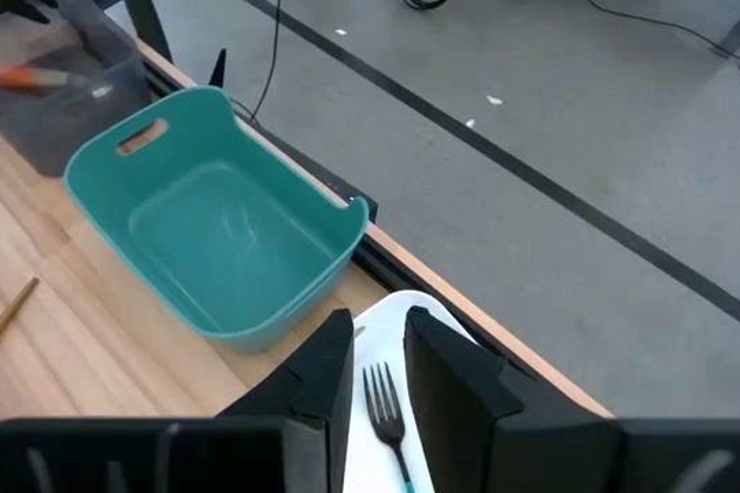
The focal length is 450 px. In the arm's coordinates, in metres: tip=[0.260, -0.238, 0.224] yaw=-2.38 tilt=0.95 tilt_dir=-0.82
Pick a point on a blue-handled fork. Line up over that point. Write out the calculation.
Blue-handled fork: pixel (388, 410)
Spot straight below the gripper: (351, 462)
Gap right in the image: about 0.026 m
Gap up in the image: about 0.033 m
Image right, in the arm's axes = (cos(yaw), sin(yaw)) = (cos(-2.38), sin(-2.38)) = (-0.724, -0.690)
Image up, in the arm's axes = (-sin(yaw), cos(yaw)) = (0.690, -0.724)
Move = gap right * image right + gap up * image up = 0.026 * (-0.724, -0.690) + 0.033 * (0.690, -0.724) = (0.004, -0.042) m
Target = tip + move = (0.260, -0.238) + (0.004, -0.042) = (0.264, -0.280) m
Distance to move = sqrt(0.004^2 + (-0.042)^2) = 0.042 m
Lined up before moving (within 0.02 m)? 0.042 >= 0.02, so no
